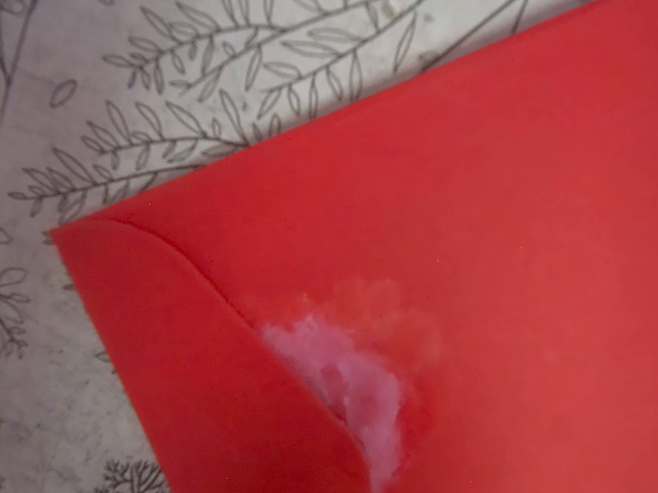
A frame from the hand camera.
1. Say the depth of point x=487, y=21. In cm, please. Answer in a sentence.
Point x=487, y=21 sits about 8.3cm away.
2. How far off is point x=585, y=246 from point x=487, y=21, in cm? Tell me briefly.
Best guess: 3.8cm.
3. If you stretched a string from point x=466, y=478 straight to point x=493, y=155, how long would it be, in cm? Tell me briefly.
approx 5.3cm
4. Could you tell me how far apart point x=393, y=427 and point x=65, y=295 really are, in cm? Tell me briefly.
approx 6.2cm
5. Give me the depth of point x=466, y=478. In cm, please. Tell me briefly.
Roughly 9.2cm from the viewpoint.
